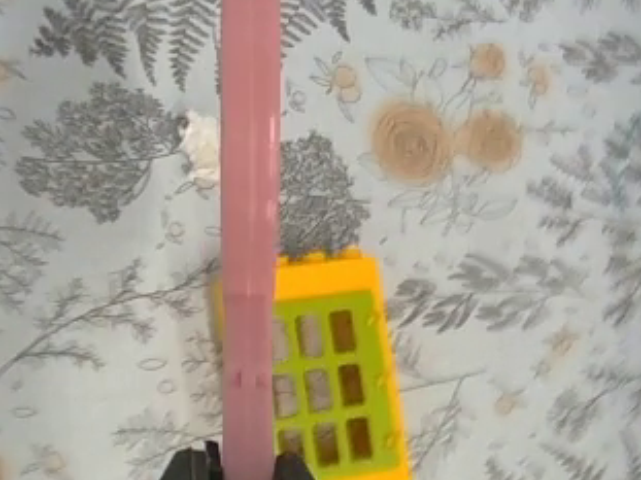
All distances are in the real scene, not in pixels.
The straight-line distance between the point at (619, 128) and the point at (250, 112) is 351 mm.
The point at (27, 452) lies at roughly 345 mm from the camera.
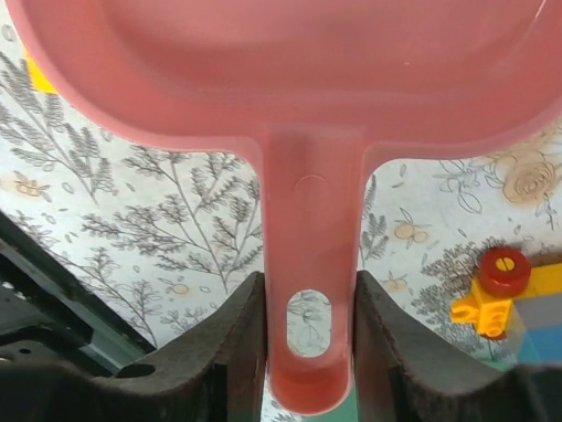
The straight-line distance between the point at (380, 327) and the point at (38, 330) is 259 mm.
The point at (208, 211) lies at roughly 235 mm from the camera.
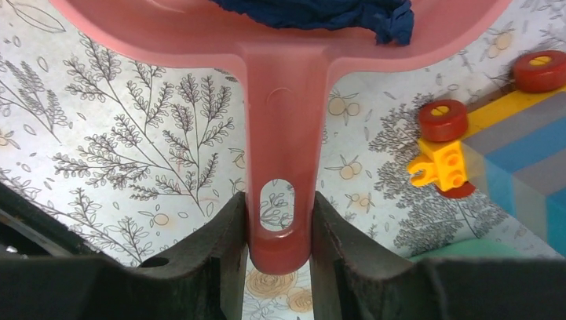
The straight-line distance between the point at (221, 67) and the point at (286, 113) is 24 mm.
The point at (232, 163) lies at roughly 205 mm from the camera.
